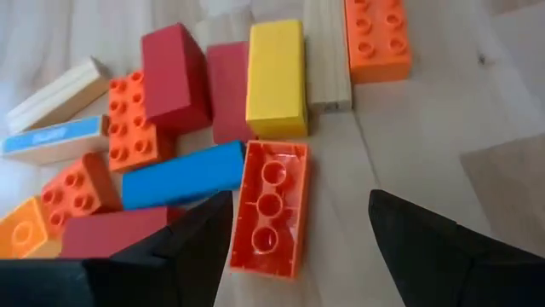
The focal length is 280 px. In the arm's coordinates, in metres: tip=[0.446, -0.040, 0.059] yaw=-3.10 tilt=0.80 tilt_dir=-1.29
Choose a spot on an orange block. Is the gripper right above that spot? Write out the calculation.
Orange block: at (379, 48)
Spot straight below the gripper: (312, 221)
Offset right in the image ≈ 0.045 m
Offset up in the image ≈ 0.086 m
Image right, in the arm's axes = (cos(yaw), sin(yaw)) = (cos(-3.10), sin(-3.10)) = (-0.999, -0.042)
Image up, in the arm's axes = (-sin(yaw), cos(yaw)) = (0.042, -0.999)
Move = offset right × image right + offset up × image up = 0.045 × (-0.999, -0.042) + 0.086 × (0.042, -0.999) = (-0.041, -0.088) m
Goal = tip + move = (0.446, -0.040) + (-0.041, -0.088) = (0.405, -0.128) m
Distance to move = √((-0.041)² + (-0.088)²) = 0.097 m
Lined up (within 0.02 m)? 0.097 ≥ 0.02, so no
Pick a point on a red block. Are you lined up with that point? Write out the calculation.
Red block: at (176, 101)
Spot straight below the gripper: (312, 221)
Offset right in the image ≈ -0.067 m
Offset up in the image ≈ 0.064 m
Image right, in the arm's axes = (cos(yaw), sin(yaw)) = (cos(-3.10), sin(-3.10)) = (-0.999, -0.042)
Image up, in the arm's axes = (-sin(yaw), cos(yaw)) = (0.042, -0.999)
Move = offset right × image right + offset up × image up = -0.067 × (-0.999, -0.042) + 0.064 × (0.042, -0.999) = (0.070, -0.061) m
Goal = tip + move = (0.446, -0.040) + (0.070, -0.061) = (0.516, -0.101) m
Distance to move = √(0.070² + (-0.061)²) = 0.093 m
Lined up (within 0.02 m)? 0.093 ≥ 0.02, so no
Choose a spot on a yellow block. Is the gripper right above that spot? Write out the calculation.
Yellow block: at (275, 98)
Spot straight below the gripper: (312, 221)
Offset right in the image ≈ -0.011 m
Offset up in the image ≈ 0.057 m
Image right, in the arm's axes = (cos(yaw), sin(yaw)) = (cos(-3.10), sin(-3.10)) = (-0.999, -0.042)
Image up, in the arm's axes = (-sin(yaw), cos(yaw)) = (0.042, -0.999)
Move = offset right × image right + offset up × image up = -0.011 × (-0.999, -0.042) + 0.057 × (0.042, -0.999) = (0.013, -0.056) m
Goal = tip + move = (0.446, -0.040) + (0.013, -0.056) = (0.459, -0.096) m
Distance to move = √(0.013² + (-0.056)²) = 0.057 m
Lined up (within 0.02 m)? 0.057 ≥ 0.02, so no
